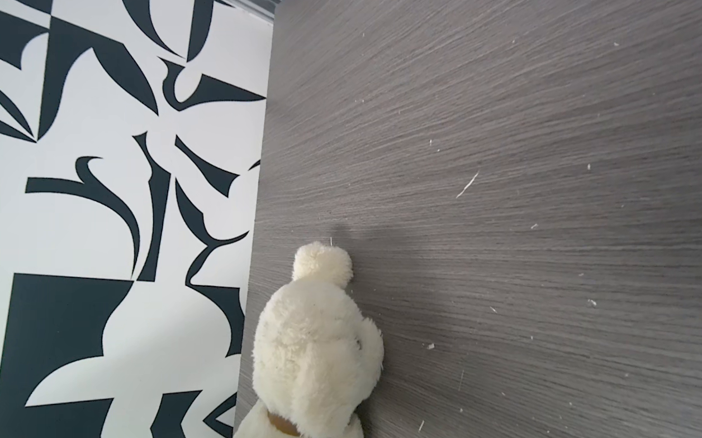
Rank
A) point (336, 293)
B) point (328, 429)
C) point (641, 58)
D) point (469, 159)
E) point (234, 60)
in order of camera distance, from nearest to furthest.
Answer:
point (641, 58) < point (328, 429) < point (469, 159) < point (336, 293) < point (234, 60)

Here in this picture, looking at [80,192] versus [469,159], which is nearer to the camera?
[469,159]

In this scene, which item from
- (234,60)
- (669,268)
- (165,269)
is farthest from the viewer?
(234,60)

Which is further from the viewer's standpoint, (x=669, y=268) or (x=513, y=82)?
(x=513, y=82)

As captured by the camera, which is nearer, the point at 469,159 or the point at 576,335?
the point at 576,335

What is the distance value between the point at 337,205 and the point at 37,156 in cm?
41.1

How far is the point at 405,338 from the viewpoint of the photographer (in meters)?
0.306

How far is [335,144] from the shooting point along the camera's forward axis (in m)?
0.453

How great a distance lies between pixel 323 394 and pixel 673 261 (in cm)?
21.0

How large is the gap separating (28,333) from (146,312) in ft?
0.436

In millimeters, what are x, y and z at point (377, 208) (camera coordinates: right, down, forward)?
(26, -8, 363)

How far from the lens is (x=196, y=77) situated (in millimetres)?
649

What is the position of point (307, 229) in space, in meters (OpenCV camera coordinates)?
(-0.054, 0.013, 0.480)

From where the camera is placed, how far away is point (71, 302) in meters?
0.535

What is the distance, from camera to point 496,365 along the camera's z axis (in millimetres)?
232

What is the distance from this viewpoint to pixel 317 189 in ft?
1.554

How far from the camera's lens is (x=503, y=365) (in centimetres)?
22.7

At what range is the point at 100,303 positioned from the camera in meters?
0.553

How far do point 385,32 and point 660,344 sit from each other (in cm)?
34.7

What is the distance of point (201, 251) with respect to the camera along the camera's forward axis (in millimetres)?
636

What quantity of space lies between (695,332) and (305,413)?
219 mm

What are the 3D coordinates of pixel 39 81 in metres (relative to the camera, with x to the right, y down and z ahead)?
(-0.407, -0.167, 0.535)

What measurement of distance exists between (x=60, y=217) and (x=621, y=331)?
2.104 feet
